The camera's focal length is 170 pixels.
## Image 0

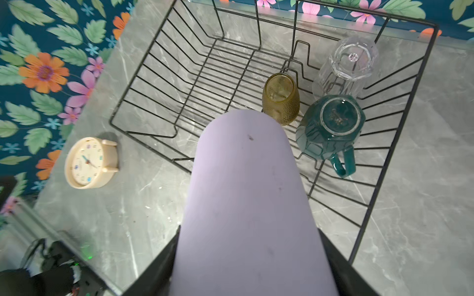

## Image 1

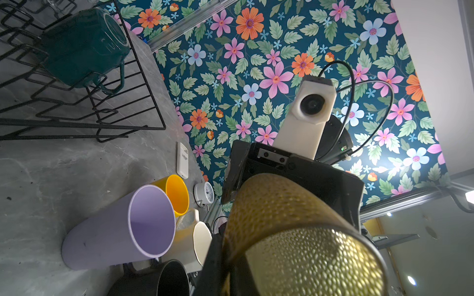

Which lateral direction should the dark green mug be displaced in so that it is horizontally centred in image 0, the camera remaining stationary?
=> Left.
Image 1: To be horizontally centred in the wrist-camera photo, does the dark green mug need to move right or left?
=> Right.
